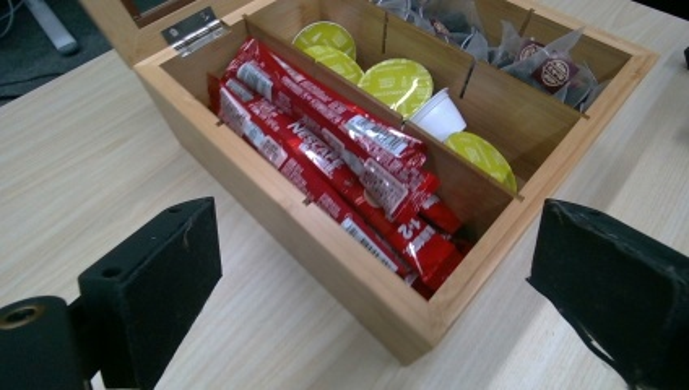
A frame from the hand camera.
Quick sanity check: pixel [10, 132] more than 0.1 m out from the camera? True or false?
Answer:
true
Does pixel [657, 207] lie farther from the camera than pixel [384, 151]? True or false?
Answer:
true
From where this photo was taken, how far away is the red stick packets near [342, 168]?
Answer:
Approximately 0.184 m.
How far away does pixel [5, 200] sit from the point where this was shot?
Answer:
0.257 m or so.
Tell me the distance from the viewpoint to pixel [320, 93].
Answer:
Somewhere near 0.206 m.
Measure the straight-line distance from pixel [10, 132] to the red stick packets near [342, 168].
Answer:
It comes to 0.300 m.
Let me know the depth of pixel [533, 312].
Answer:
That's 0.209 m.
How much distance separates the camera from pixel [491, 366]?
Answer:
That's 0.195 m.
